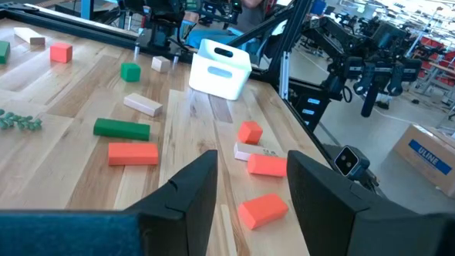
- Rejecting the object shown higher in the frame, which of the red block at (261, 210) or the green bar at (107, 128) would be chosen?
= the red block
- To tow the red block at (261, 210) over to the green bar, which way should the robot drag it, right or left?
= left
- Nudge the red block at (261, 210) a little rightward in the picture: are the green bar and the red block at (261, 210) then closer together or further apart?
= further apart
